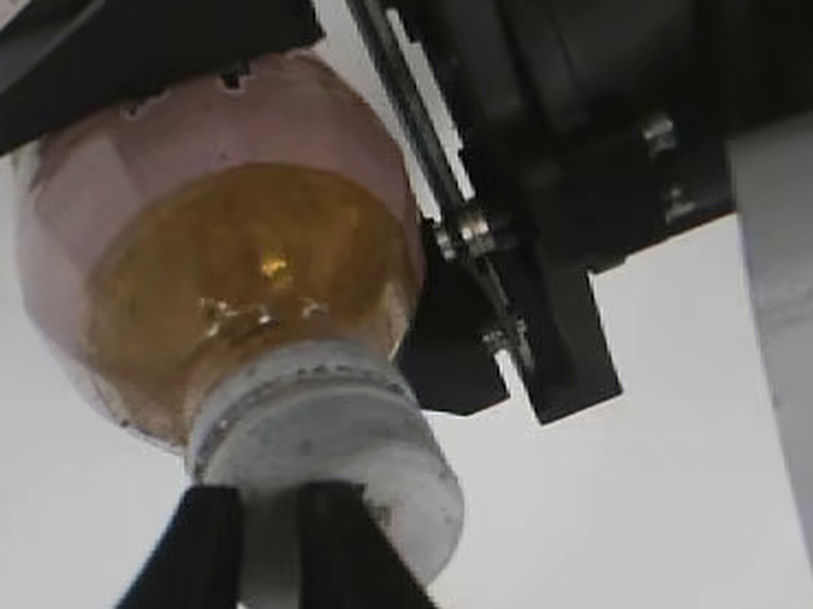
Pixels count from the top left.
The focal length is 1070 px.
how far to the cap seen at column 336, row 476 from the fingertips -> about 15 millimeters
